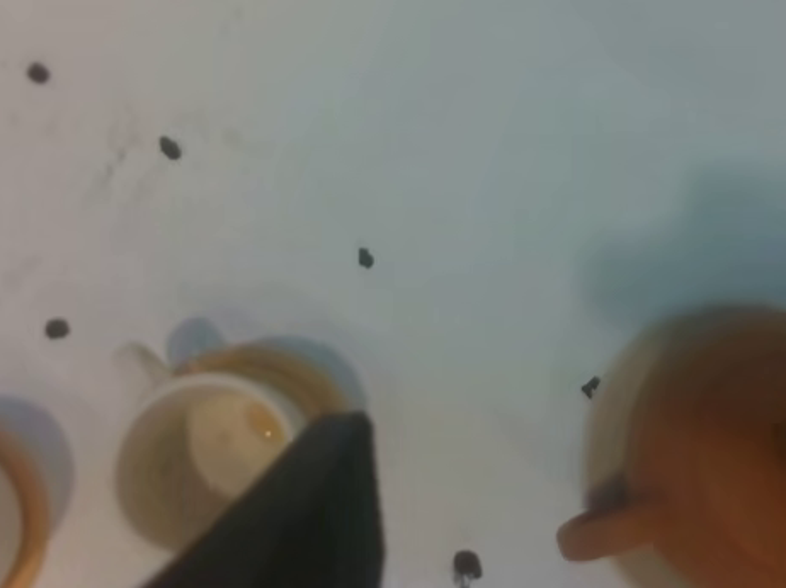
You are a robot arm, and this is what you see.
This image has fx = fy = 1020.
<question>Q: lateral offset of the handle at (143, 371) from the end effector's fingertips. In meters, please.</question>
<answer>left: 0.135 m</answer>
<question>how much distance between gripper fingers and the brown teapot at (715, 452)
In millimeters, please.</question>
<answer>213 mm</answer>
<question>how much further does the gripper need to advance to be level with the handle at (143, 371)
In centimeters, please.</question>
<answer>19.8 cm</answer>
